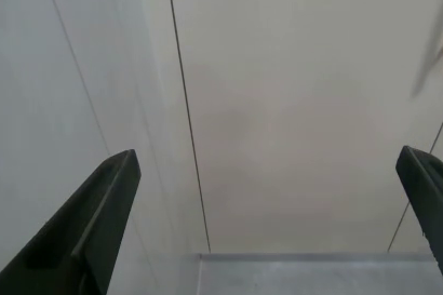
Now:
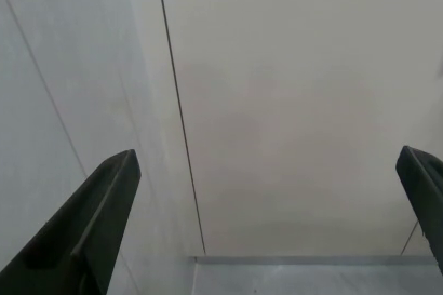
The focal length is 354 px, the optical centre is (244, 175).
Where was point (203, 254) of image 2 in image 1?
[207, 251]
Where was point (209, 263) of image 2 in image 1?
[212, 260]
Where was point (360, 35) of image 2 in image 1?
[342, 63]
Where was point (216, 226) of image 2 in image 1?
[219, 227]
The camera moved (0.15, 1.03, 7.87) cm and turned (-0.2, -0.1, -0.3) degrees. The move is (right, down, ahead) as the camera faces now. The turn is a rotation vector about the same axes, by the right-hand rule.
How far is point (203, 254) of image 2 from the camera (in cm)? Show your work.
In image 1: (207, 251)
Lens distortion: small
Corrected for the turn = (207, 251) rotated by (0.2, 0.1, 0.3) degrees = (207, 250)
Shift in x = 207 - 203 = 4 px, too small to triangulate
Depth by eye ~ 74.1 cm
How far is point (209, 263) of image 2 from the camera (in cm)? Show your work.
In image 1: (212, 260)
Lens distortion: small
Corrected for the turn = (212, 260) rotated by (0.2, 0.1, 0.3) degrees = (212, 259)
Shift in y = 259 - 263 = -4 px, too small to triangulate
Depth by eye ~ 77.6 cm
